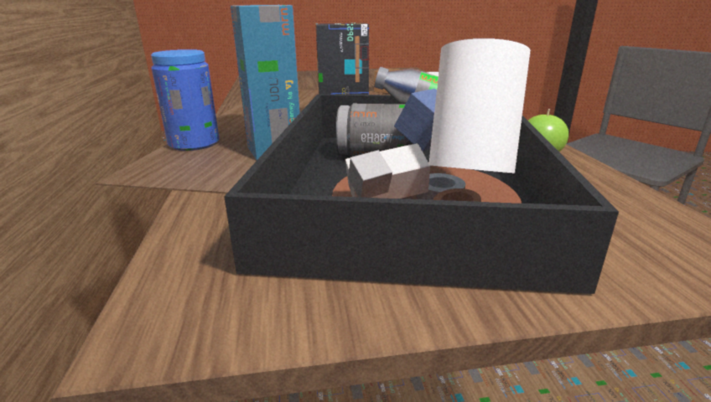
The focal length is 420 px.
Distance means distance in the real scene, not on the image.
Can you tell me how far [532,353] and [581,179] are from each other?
15.4cm

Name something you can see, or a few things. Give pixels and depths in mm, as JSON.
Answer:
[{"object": "box", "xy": [343, 58], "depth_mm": 715}, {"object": "jar", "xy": [368, 128], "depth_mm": 577}, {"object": "cube", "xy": [370, 174], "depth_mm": 387}]

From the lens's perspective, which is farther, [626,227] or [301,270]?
[626,227]

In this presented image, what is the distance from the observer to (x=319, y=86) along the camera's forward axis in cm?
73.1

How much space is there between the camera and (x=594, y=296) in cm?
34.3

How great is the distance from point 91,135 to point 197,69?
1.559ft

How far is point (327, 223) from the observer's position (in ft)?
1.110

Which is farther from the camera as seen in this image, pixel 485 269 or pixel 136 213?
pixel 136 213

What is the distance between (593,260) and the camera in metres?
0.328

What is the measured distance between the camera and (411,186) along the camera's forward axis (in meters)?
0.446

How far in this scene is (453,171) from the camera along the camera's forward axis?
54.3cm

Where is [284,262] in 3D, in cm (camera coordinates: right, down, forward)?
(-6.0, 5.3, 36.0)

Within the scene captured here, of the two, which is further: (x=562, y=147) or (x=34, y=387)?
(x=34, y=387)

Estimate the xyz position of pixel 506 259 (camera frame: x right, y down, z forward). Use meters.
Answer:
(0.120, 0.046, 0.335)

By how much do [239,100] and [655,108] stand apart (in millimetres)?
1730

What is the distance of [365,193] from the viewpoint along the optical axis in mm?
401

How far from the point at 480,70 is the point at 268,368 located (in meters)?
0.296

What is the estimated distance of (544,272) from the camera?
337mm
